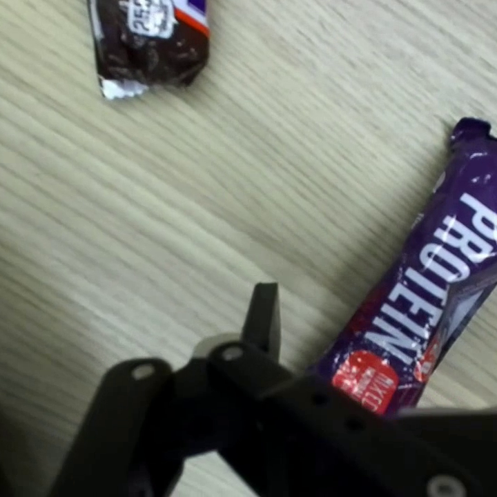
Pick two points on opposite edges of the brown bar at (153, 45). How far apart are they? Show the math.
True span: about 3.2 cm
Endpoints: (94, 50), (209, 41)
Apparent span = sqrt((209 - 94)^2 + (50 - 41)^2) = 115 px
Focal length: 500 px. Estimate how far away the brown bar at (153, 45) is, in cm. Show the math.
Distance from the camera = focal length * true span / apparent span = 500 * 3.2 / 115 = 13.9 cm
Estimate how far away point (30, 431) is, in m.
0.185
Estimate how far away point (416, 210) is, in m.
0.182
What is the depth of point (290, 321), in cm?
18.5
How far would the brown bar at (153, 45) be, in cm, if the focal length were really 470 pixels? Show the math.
Distance from the camera = focal length * true span / apparent span = 470 * 3.2 / 115 = 13.1 cm
